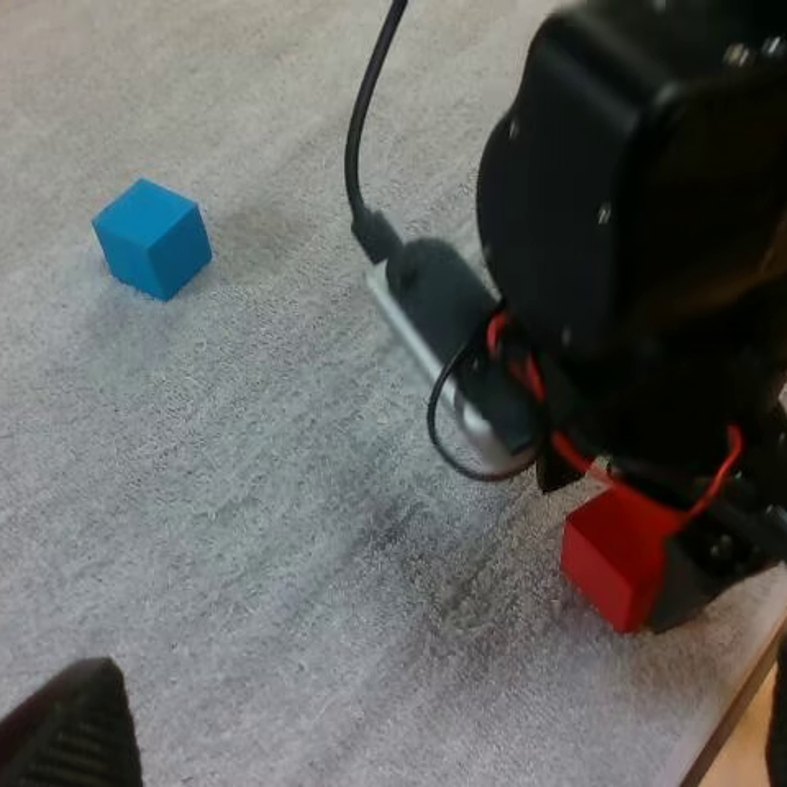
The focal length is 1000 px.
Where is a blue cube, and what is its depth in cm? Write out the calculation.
Position in the image: (153, 238)
Opposite edges: (117, 200), (190, 277)
Size in pixels = √((190 − 117)² + (277 − 200)²) = 106 px
Actual size ≈ 5.4 cm
Distance = focal length × actual size ÷ size in pixels = 1000 × 5.4 ÷ 106 = 50.9 cm
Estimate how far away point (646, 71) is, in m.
0.194
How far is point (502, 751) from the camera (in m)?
0.379
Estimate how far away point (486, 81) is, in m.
0.634
